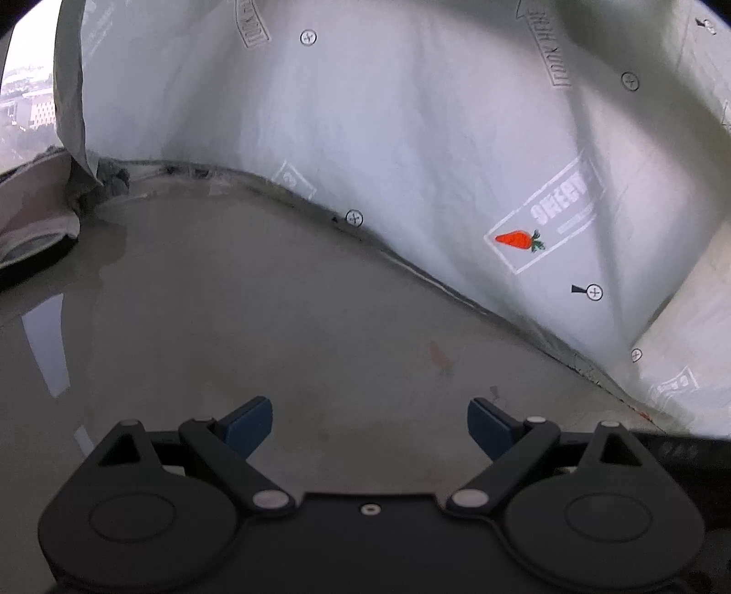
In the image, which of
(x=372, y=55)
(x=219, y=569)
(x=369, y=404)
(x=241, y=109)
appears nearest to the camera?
(x=219, y=569)

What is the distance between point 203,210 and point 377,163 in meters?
0.268

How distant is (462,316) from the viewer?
48.7cm

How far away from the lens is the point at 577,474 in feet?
0.197

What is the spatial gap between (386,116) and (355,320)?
0.268m

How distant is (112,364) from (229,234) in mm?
263

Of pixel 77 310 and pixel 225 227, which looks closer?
pixel 77 310

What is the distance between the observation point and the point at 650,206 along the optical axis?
13.36 inches

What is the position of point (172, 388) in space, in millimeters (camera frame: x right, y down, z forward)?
(-158, 59, 236)

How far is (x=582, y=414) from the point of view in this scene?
1.346 feet

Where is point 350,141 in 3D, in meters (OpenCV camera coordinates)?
(-0.027, -0.237, 0.423)

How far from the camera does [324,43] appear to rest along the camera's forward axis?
0.351m

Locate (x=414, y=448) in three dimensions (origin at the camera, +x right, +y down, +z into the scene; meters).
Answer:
(0.039, 0.117, 0.281)

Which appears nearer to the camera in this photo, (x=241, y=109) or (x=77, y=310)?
(x=77, y=310)

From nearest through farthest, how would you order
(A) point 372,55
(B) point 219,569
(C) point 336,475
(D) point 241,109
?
1. (B) point 219,569
2. (C) point 336,475
3. (A) point 372,55
4. (D) point 241,109

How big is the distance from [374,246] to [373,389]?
0.245m

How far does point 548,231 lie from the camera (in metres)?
0.409

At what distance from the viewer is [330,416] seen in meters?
0.277

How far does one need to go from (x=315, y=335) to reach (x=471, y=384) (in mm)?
184

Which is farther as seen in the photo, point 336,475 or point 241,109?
point 241,109

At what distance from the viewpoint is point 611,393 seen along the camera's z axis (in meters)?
0.493

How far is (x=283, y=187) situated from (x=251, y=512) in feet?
1.632

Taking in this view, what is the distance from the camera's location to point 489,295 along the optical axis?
1.579 feet
